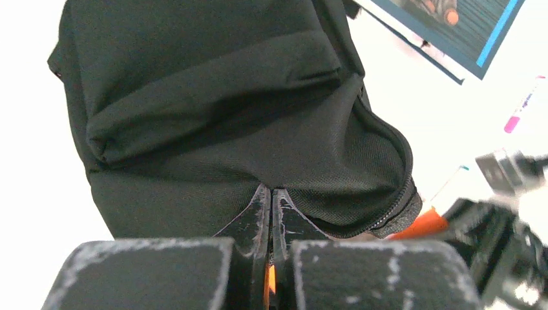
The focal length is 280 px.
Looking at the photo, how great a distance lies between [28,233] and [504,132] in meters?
0.744

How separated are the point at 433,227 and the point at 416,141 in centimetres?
21.7

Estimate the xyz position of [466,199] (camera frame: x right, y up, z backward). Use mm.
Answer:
(199, -45, -287)

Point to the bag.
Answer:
(213, 97)

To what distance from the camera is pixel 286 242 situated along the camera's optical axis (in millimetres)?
73

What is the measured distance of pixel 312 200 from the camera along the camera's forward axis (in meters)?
0.152

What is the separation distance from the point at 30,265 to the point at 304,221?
425mm

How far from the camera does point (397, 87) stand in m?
0.443

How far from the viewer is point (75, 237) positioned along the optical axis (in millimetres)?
356

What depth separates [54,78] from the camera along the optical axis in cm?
34.4

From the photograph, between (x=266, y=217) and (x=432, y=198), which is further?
(x=432, y=198)

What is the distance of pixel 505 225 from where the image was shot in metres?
0.228

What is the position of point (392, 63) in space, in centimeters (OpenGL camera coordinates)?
(18.7, 14.7, -44.0)

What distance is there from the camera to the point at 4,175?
338 mm

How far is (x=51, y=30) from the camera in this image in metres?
0.341

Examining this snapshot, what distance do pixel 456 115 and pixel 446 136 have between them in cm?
4.1

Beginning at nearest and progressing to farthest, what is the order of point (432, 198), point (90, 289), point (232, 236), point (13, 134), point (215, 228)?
point (90, 289)
point (232, 236)
point (215, 228)
point (13, 134)
point (432, 198)

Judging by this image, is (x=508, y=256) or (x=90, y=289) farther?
(x=508, y=256)
